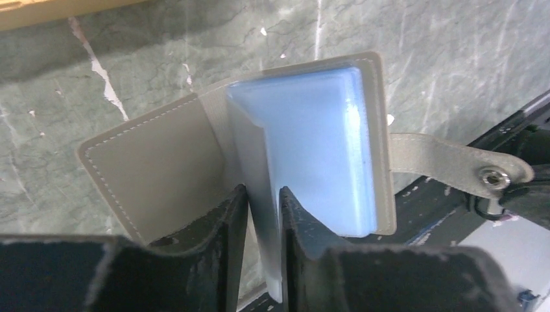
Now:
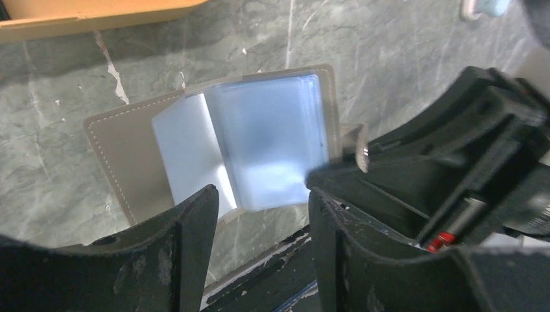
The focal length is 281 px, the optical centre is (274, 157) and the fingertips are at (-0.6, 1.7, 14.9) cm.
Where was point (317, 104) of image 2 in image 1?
[359, 107]
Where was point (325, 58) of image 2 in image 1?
[363, 33]
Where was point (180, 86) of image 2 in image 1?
[185, 82]
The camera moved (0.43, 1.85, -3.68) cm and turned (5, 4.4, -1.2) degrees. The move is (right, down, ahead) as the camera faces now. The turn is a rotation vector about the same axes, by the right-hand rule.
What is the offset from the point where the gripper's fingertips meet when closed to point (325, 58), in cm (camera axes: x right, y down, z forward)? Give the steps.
Match in image 1: (363, 33)
Lens distortion: small, but there's too little parallax to triangulate reliably
Depth by eye ≈ 23.5 cm
Right of the camera = (x - centre x) × depth / focal length = (325 - 274) × 23.5 / 281 = 4.3 cm
Down from the camera = (y - centre y) × depth / focal length = (58 - 157) × 23.5 / 281 = -8.3 cm
From the fingertips = (right, down, depth) - fingertips = (4.3, -8.3, 23.5) - (-0.6, 1.7, 14.9) = (4.9, -10.0, 8.6) cm
Between the fingers? no
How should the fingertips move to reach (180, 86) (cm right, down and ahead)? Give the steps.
Match in image 1: (185, 82)
Lens distortion: small
With the camera's turn undone = (185, 82) rotated by (-5, -4.4, 1.2) degrees = (164, 104)
Shift in y = 104 - 86 = 18 px
Pixels from centre = 104 - 157 = -53 px
Depth = (focal length × move down - pixels from centre × move ahead) / shift = (281 × 1.85 - (-53) × (-3.68)) / 18 = (519.85 - 195.04) / 18 = 324.81 / 18 = 18.0 cm
Right of the camera = (x - centre x) × depth / focal length = (180 - 274) × 18.0 / 281 = -6.0 cm
Down from the camera = (y - centre y) × depth / focal length = (86 - 157) × 18.0 / 281 = -4.5 cm
From the fingertips = (right, down, depth) - fingertips = (-6.0, -4.5, 18.0) - (-0.6, 1.7, 14.9) = (-5.4, -6.2, 3.1) cm
Between the fingers? no
